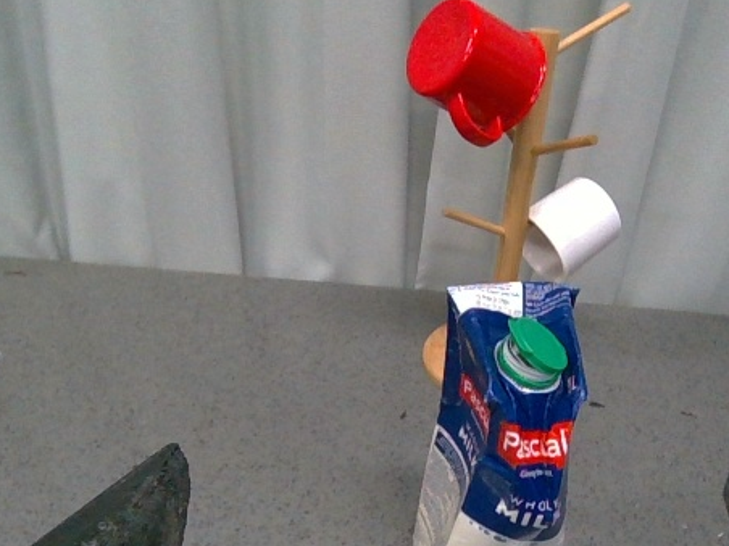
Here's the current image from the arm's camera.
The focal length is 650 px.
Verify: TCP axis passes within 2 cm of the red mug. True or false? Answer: False
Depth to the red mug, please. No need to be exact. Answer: 41 cm
